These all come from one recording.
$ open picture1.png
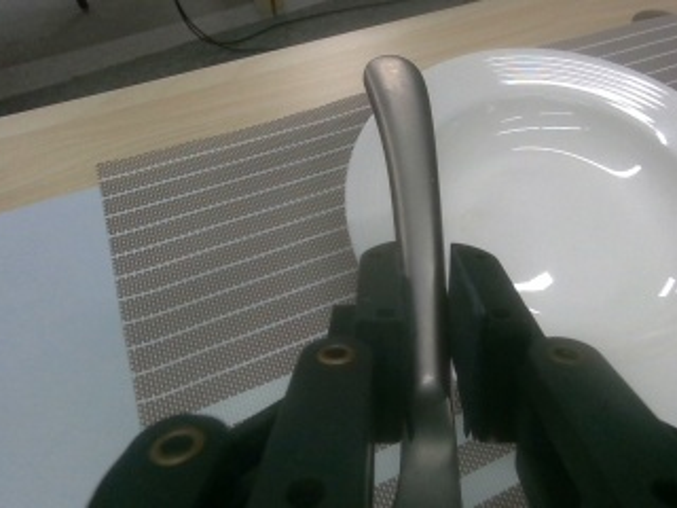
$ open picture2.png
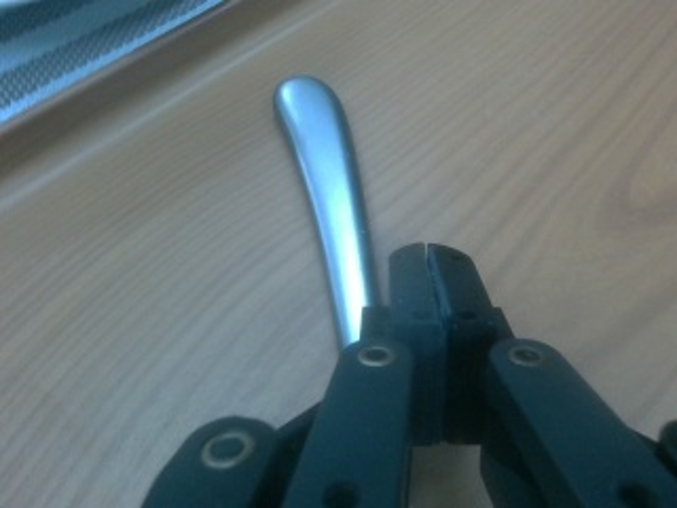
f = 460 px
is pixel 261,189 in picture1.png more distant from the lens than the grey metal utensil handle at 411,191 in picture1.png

yes

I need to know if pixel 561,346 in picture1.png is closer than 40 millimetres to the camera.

no

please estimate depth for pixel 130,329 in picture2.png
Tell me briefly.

Maybe 112 millimetres.

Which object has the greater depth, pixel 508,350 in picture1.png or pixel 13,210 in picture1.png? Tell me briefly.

Pixel 13,210 in picture1.png, I'd say.

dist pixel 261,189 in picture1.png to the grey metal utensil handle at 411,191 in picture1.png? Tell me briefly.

About 163 millimetres.

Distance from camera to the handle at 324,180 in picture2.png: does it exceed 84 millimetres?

yes

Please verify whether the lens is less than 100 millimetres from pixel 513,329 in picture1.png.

yes

